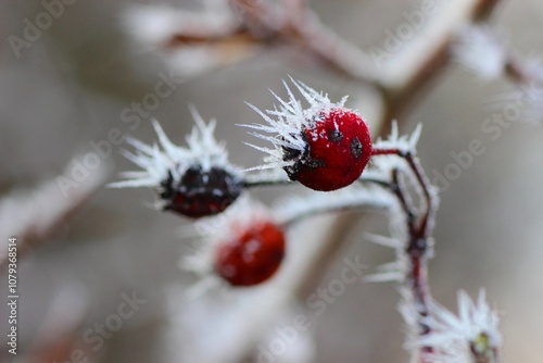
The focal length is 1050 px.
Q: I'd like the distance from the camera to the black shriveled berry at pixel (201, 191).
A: Roughly 13.8 cm
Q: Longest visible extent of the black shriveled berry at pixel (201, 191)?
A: Roughly 1.1 cm
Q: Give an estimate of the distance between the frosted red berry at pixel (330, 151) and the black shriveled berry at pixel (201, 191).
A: Roughly 2.5 cm
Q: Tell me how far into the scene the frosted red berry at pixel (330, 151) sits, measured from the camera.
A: Roughly 11.9 cm
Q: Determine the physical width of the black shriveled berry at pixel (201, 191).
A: Roughly 0.7 cm
